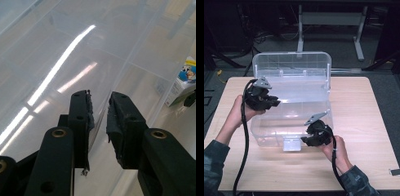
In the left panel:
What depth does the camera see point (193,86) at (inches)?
10.3 in, roughly.
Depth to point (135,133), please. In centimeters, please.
Point (135,133) sits about 7.9 cm away.
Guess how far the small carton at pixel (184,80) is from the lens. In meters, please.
Roughly 0.262 m.
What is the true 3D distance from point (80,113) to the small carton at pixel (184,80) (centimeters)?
~22.3 cm
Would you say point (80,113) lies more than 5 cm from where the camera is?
Yes
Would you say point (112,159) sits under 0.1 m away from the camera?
No
